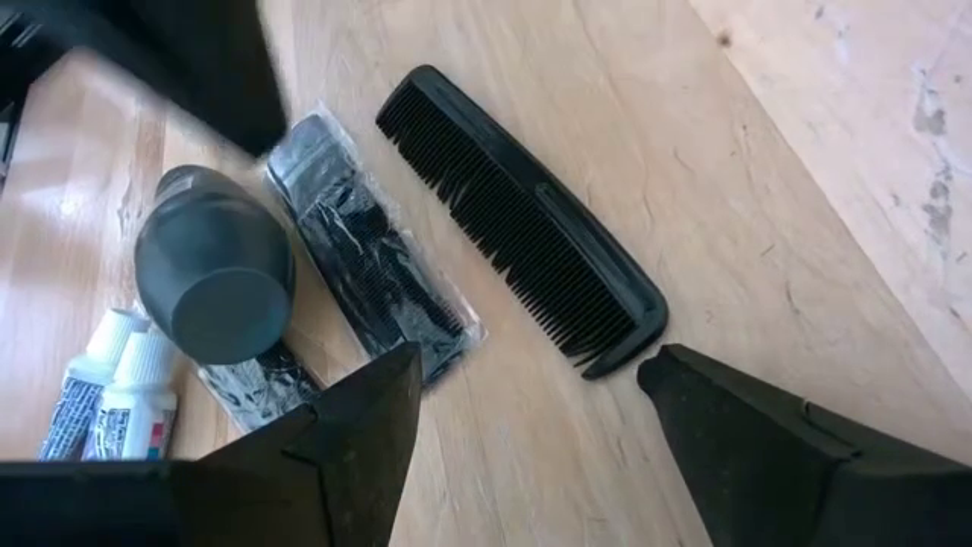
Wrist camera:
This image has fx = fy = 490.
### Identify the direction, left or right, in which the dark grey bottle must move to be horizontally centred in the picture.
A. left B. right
B

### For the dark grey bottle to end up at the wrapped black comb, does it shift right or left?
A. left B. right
B

